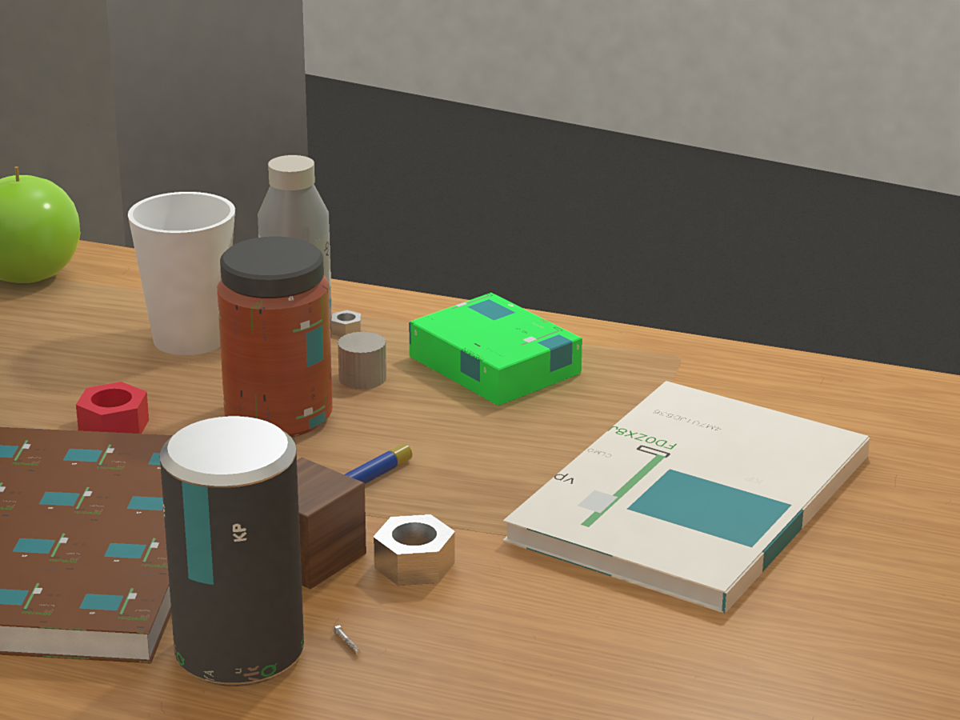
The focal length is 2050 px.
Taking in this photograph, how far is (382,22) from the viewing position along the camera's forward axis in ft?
14.392

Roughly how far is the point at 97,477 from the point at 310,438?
14.2cm

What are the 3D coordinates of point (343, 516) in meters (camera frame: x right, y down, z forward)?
(-0.074, 0.085, 1.110)

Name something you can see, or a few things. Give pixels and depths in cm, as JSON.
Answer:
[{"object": "cap", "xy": [362, 360], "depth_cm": 130.5}, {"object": "can", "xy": [233, 550], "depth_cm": 98.6}]

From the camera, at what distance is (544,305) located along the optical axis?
3.467 m

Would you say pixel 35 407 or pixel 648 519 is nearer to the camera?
pixel 648 519

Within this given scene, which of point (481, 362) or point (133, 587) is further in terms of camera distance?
point (481, 362)

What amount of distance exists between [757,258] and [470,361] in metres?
2.406

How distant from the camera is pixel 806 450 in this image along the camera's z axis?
1216 mm

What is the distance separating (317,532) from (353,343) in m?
0.242

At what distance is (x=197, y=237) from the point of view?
1.310 m

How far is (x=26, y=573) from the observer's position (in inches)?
42.65

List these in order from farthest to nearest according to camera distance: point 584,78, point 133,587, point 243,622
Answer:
point 584,78 > point 133,587 > point 243,622

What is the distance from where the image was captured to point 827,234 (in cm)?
374.4

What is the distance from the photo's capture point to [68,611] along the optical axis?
1051 mm

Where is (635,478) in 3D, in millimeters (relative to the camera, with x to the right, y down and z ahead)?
(90, 68, 1187)

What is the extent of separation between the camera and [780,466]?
1199 mm

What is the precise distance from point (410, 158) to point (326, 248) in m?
2.732
